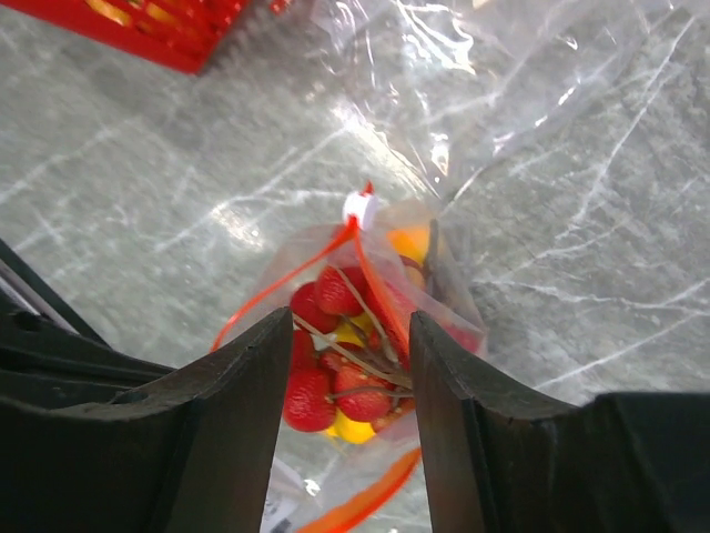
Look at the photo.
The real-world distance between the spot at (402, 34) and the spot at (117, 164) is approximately 317 mm.
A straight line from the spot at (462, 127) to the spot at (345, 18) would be 148 mm long.
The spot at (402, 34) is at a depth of 391 mm.
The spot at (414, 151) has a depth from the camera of 398 mm.
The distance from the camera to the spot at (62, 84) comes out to 458 mm.
